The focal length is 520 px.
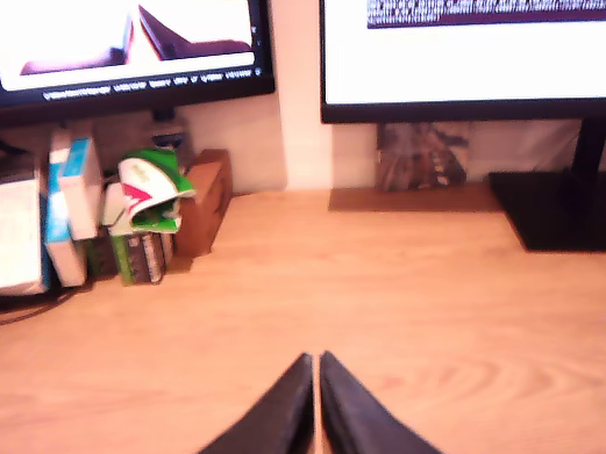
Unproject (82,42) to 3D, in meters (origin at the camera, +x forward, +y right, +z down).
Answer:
(0.441, -0.180, -0.151)

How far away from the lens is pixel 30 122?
446 mm

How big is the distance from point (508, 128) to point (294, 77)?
248 mm

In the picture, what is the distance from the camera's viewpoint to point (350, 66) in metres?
0.459

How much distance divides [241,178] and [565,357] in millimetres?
406

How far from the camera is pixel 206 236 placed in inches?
19.21

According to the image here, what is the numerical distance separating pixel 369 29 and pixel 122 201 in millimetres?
255

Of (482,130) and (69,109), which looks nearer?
(69,109)

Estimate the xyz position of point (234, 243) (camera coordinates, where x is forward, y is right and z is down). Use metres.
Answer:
(0.511, -0.067, 0.016)

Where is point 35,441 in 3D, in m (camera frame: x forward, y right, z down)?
(0.293, -0.152, 0.122)

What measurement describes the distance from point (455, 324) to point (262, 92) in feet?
0.973

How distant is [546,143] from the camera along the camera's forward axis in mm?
613

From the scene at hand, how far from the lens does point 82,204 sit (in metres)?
0.398

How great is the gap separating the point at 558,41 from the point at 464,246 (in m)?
0.184

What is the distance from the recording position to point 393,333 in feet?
1.214

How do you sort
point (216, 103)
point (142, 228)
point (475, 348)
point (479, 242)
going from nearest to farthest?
point (475, 348) → point (142, 228) → point (479, 242) → point (216, 103)

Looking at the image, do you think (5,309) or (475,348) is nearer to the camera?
(475,348)

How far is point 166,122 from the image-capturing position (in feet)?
1.950

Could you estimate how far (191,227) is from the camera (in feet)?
1.543

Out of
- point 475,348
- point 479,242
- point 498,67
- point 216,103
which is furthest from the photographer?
point 216,103

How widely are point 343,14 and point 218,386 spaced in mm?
309

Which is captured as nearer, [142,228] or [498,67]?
[142,228]

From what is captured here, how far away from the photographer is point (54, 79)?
1.450ft
